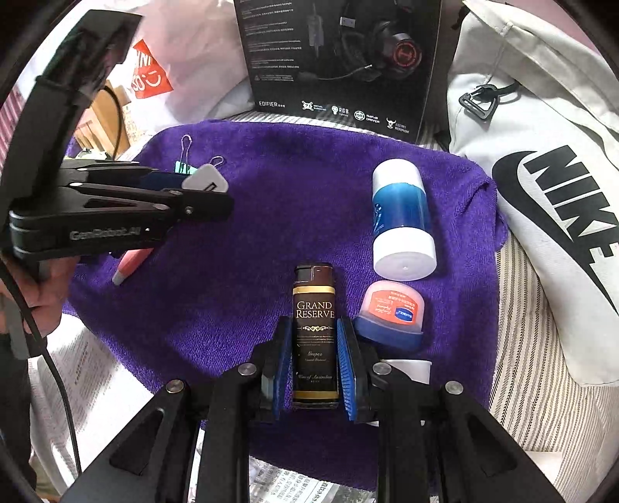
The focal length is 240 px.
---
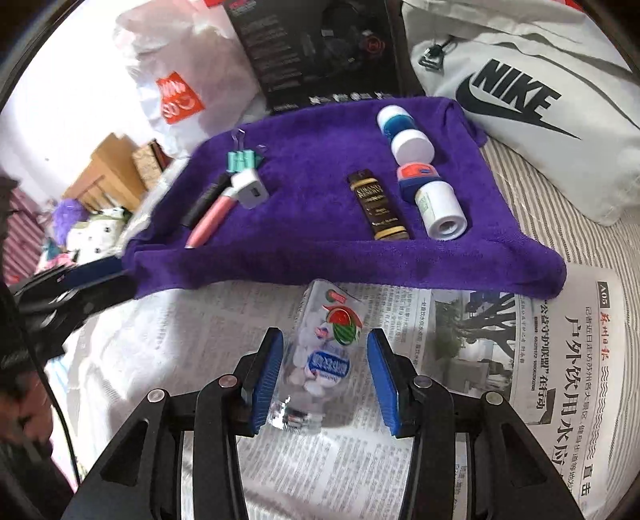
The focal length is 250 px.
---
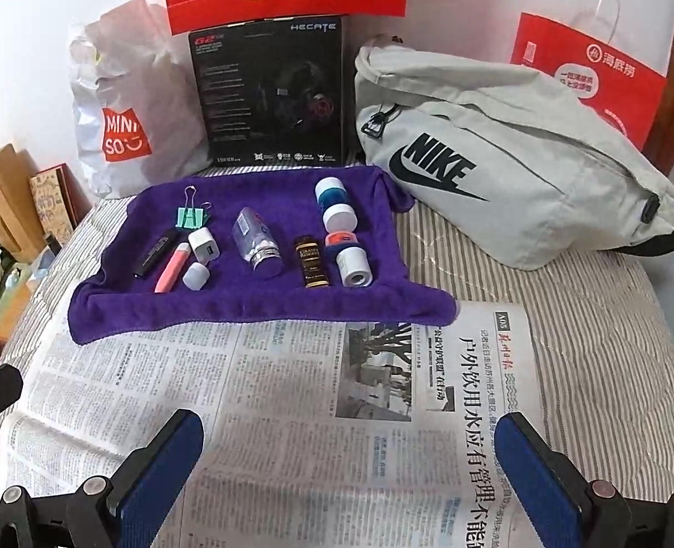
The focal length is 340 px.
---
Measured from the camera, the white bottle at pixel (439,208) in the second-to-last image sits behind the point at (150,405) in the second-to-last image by 0.083 m.
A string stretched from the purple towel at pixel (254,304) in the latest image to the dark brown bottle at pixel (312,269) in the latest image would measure 0.073 m.
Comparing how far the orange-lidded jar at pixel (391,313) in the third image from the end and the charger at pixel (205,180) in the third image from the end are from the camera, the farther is the charger.
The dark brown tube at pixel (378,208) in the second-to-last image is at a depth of 0.172 m.
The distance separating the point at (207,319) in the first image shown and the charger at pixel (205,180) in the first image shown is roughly 0.093 m.
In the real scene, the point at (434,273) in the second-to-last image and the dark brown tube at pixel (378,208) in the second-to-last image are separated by 0.067 m, point to point.
